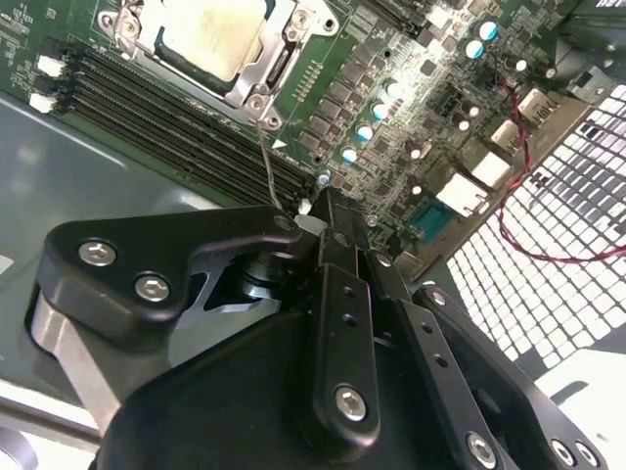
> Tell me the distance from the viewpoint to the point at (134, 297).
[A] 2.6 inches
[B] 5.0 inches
[A]
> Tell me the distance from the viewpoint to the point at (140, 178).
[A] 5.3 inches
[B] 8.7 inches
[B]
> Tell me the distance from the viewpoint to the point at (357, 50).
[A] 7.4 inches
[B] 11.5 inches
[A]
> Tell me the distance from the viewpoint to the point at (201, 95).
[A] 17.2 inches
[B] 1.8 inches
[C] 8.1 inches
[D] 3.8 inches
[C]
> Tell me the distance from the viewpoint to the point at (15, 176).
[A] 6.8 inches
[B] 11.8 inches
[A]
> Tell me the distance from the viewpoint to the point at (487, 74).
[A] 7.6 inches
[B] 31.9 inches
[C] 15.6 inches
[A]
